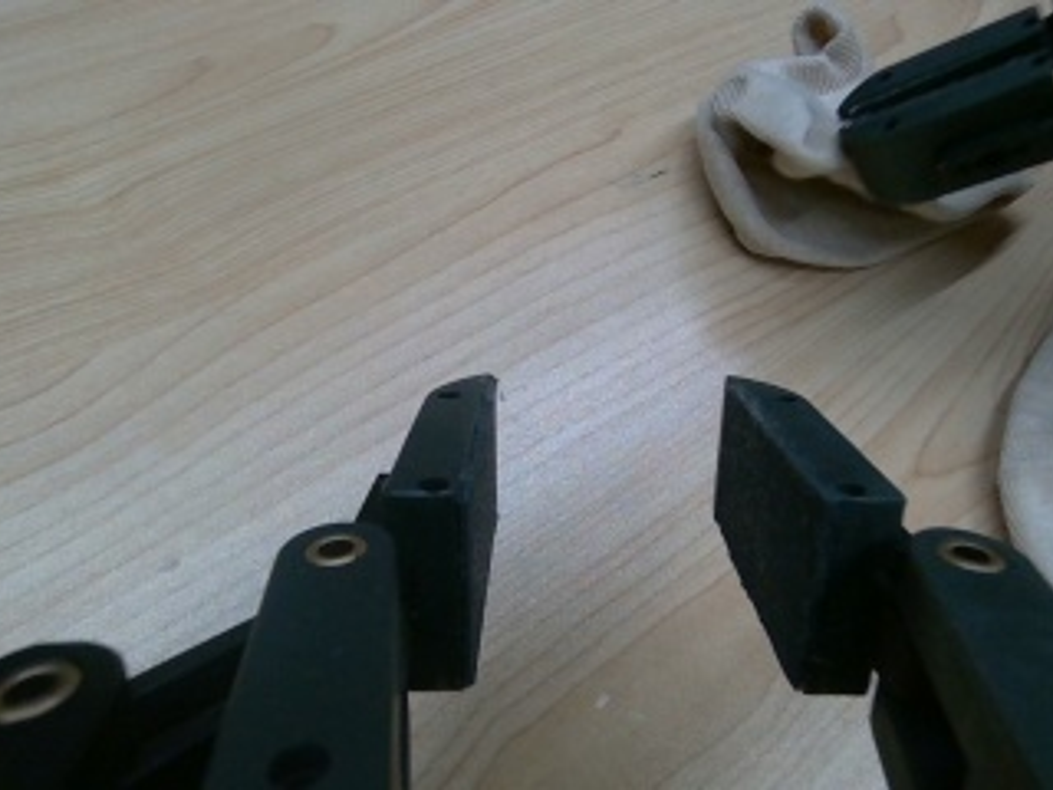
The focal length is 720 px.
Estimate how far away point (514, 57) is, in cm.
23.5
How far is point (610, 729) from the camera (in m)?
0.128
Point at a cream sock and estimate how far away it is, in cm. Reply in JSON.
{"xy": [804, 215], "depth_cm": 19.2}
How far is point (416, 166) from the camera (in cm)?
20.3
